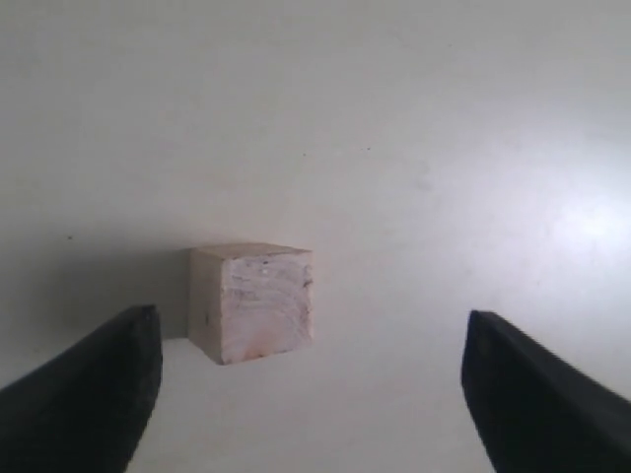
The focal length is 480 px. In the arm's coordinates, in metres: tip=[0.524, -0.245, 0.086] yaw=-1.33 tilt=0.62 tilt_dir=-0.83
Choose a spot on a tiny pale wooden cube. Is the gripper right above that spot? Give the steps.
Tiny pale wooden cube: at (250, 288)
Going straight down, the gripper lands at: (217, 288)
Gap right in the image ≈ 0.012 m
Gap up in the image ≈ -0.001 m
Image right, in the arm's axes = (cos(yaw), sin(yaw)) = (cos(-1.33), sin(-1.33)) = (0.238, -0.971)
Image up, in the arm's axes = (-sin(yaw), cos(yaw)) = (0.971, 0.238)
Move = gap right × image right + gap up × image up = 0.012 × (0.238, -0.971) + (-0.001) × (0.971, 0.238) = (0.002, -0.012) m
Goal = tip + move = (0.524, -0.245) + (0.002, -0.012) = (0.526, -0.257) m
Distance to move = √(0.002² + (-0.012)²) = 0.012 m
Lined up (within 0.02 m)? 0.012 < 0.02, so yes
